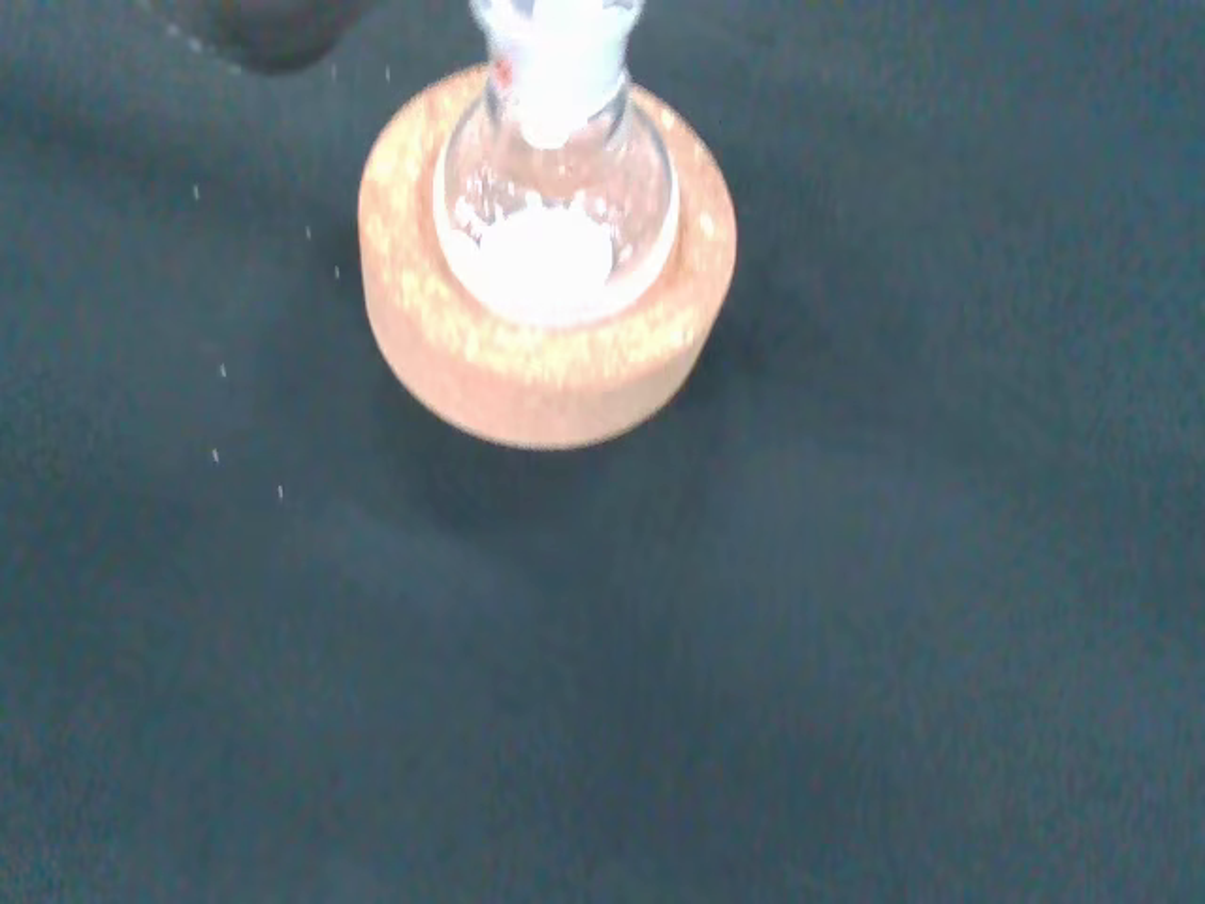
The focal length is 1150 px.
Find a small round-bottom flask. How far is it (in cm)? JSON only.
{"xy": [554, 202], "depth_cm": 22.0}
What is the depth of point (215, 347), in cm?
24.7
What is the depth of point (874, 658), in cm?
24.2
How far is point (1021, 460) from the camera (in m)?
0.266
